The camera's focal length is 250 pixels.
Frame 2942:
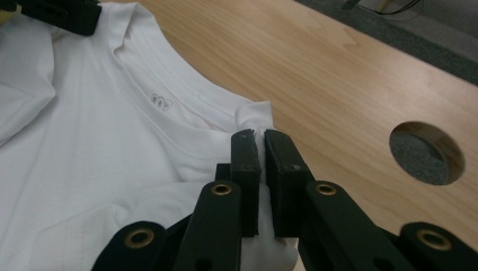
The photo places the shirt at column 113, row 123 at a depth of 17.7 cm.
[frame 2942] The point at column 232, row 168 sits 7.6 cm from the camera.
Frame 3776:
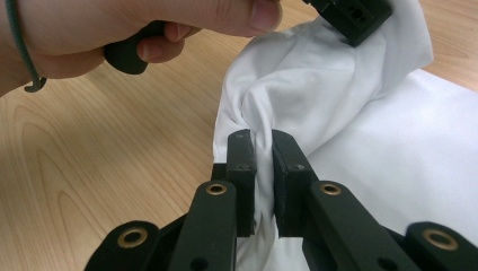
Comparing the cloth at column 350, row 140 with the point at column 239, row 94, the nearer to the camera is the point at column 239, row 94.
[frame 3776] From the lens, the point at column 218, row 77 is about 21.1 cm away.
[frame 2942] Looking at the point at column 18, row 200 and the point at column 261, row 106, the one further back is the point at column 18, row 200.
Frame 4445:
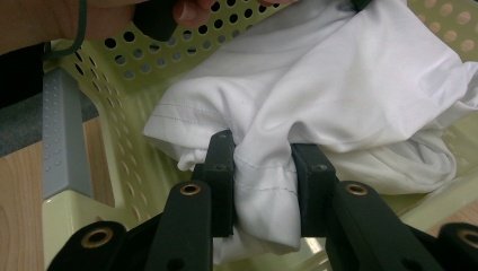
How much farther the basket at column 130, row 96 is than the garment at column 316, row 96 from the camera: 13.1 cm.
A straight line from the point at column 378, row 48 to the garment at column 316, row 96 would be 5.6 cm long.
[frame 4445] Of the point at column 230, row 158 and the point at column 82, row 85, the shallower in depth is the point at column 230, row 158.
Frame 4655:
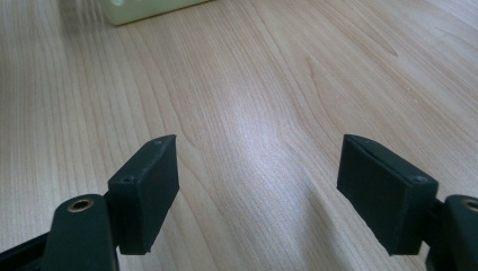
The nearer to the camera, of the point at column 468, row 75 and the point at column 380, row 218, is the point at column 380, row 218.
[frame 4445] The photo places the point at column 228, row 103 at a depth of 9.8 cm.
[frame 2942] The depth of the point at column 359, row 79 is 20.5 cm.
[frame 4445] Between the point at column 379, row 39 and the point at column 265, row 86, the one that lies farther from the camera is the point at column 379, row 39.
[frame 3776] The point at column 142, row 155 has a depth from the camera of 17.6 cm.
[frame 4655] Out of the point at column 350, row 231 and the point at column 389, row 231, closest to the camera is the point at column 389, row 231.
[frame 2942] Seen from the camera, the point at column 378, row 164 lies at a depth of 16.7 cm.
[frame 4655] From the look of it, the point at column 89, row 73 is 17.4 cm from the camera.
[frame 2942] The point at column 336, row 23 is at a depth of 24.0 cm.
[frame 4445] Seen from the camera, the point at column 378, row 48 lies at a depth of 12.2 cm.
